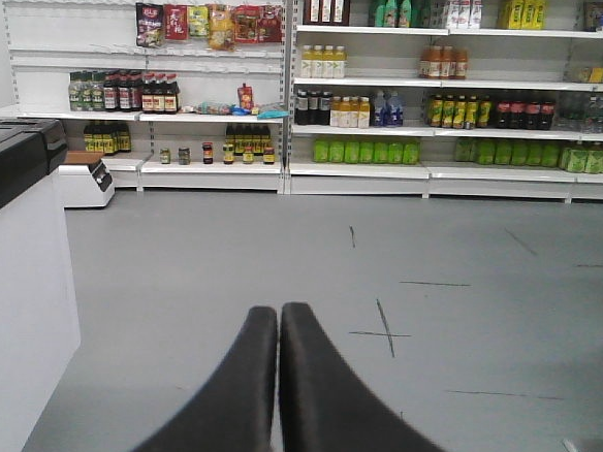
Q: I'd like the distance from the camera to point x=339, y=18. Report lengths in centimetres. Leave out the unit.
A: 295.1
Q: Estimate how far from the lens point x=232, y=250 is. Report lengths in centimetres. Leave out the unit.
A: 249.5
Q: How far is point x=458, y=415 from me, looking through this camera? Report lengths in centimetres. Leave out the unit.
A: 145.8
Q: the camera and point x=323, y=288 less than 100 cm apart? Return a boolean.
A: false
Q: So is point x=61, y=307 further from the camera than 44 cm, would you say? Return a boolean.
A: true
